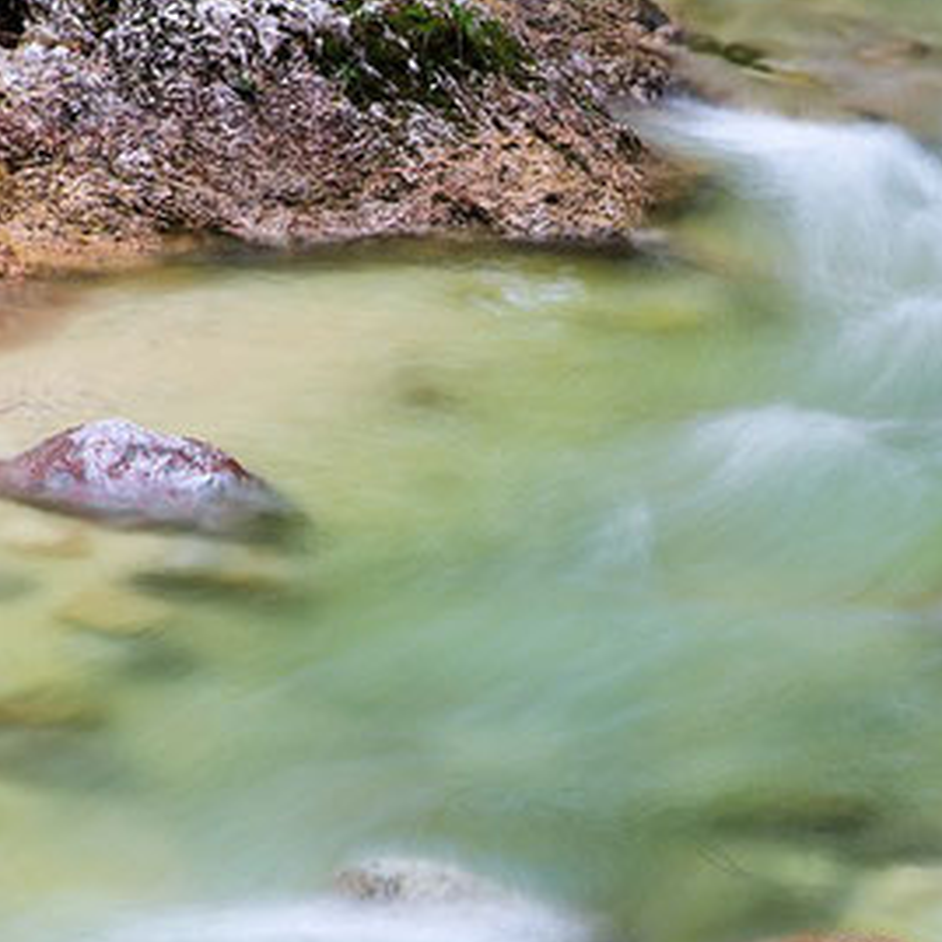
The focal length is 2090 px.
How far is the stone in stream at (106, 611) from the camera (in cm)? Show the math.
Opposite edges: (64, 604), (166, 624)
True size: about 29.4 cm
Size in the image = sqrt((166 - 64)^2 + (624 - 604)^2) = 104 px
Distance from the camera = focal length * true size / size in the image = 2090 * 29.4 / 104 = 590.8 cm
